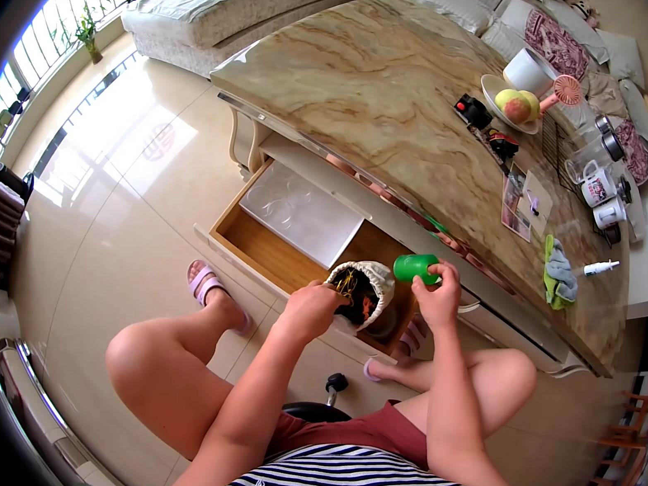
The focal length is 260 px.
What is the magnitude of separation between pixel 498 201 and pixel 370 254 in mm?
333

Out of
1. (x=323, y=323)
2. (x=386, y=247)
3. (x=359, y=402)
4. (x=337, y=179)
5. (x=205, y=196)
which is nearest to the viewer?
(x=323, y=323)

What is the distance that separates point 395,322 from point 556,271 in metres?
0.369

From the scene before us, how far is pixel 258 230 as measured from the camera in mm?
602

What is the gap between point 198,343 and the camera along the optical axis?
0.363m

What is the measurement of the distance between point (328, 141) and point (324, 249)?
0.978 feet

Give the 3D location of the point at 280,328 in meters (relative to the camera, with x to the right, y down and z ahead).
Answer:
(-0.061, 0.116, 0.331)

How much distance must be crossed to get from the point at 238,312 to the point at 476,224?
1.942 ft

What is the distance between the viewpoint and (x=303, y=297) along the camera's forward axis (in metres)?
0.374

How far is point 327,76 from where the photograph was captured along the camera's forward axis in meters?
0.369

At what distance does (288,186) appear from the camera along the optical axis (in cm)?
58.7

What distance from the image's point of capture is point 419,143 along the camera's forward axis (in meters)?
0.357

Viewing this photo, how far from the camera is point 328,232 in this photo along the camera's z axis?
0.612m

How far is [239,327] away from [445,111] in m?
0.708

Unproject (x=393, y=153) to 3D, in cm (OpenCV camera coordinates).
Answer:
(9.9, -13.1, 34.4)

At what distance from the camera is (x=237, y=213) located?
579 millimetres

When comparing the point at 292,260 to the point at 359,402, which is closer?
the point at 292,260

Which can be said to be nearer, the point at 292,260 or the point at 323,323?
the point at 323,323

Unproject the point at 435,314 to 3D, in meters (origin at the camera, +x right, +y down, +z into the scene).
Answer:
(0.181, 0.118, 0.376)

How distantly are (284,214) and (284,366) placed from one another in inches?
14.43

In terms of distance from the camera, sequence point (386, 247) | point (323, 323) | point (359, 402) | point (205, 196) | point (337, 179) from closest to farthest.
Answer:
point (323, 323) < point (337, 179) < point (386, 247) < point (359, 402) < point (205, 196)

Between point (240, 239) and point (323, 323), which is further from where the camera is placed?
point (240, 239)

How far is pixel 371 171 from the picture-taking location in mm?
358
